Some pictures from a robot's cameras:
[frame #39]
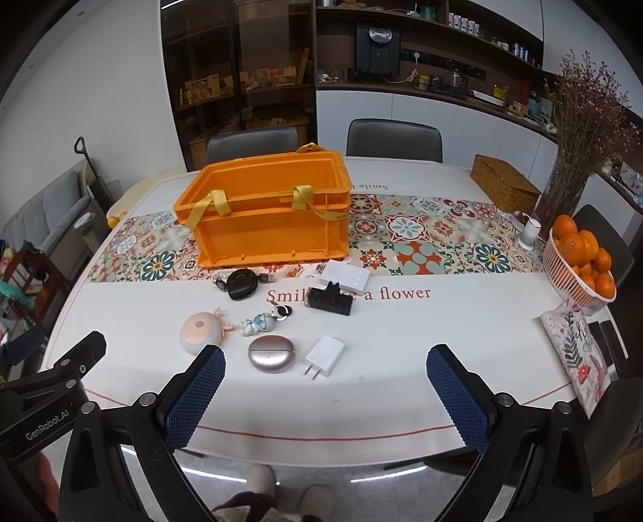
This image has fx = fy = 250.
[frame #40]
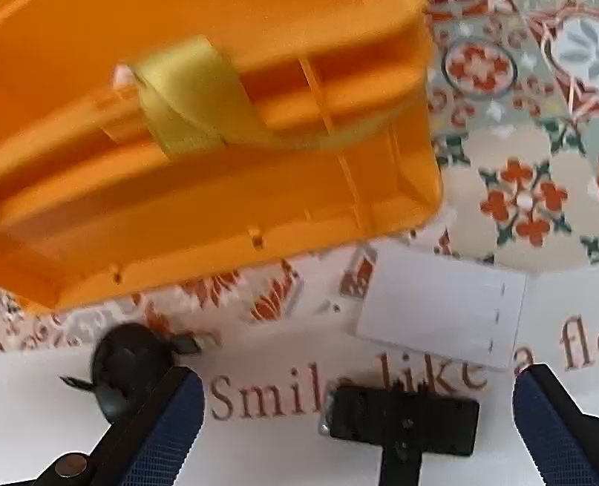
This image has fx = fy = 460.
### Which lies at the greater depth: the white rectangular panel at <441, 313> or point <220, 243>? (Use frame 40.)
point <220, 243>

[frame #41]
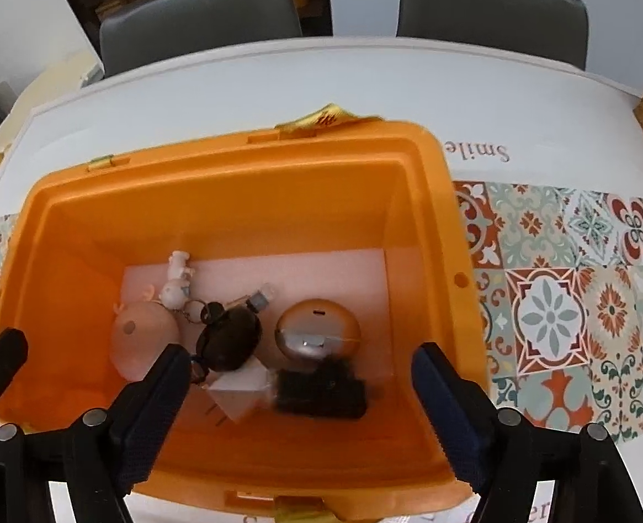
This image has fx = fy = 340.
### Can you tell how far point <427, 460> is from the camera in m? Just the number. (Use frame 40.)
0.194

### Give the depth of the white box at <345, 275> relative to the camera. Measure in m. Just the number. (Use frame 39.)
0.408

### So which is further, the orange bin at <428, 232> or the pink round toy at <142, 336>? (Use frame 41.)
pink round toy

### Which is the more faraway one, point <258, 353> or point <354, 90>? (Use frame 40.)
point <258, 353>

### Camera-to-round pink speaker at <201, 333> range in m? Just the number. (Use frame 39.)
0.316

